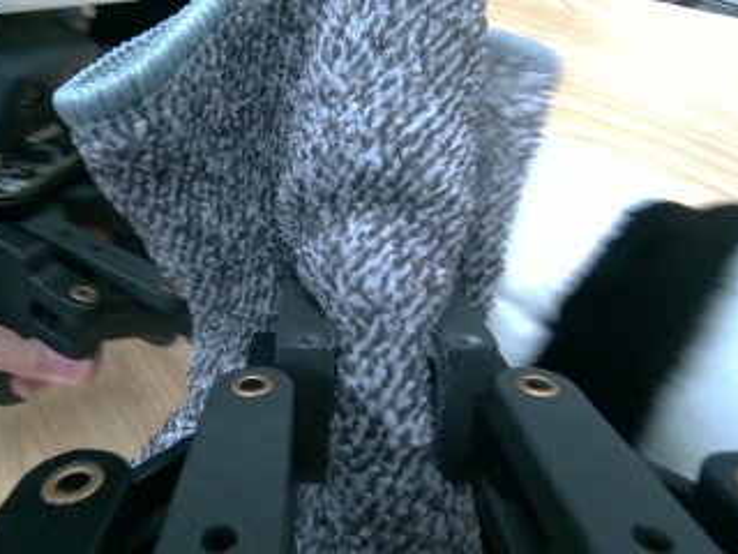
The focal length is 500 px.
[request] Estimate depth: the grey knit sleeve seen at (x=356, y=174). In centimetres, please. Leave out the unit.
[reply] 8.0
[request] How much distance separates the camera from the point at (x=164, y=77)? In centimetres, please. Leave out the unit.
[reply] 7.6
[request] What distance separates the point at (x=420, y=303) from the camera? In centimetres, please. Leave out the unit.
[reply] 8.0
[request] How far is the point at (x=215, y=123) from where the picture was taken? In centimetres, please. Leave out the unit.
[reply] 8.4
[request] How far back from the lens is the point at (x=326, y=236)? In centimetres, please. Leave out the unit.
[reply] 8.3
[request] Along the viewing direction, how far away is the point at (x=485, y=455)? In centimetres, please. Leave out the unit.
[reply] 7.5
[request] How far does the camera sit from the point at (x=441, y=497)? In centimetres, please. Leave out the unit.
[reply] 8.0
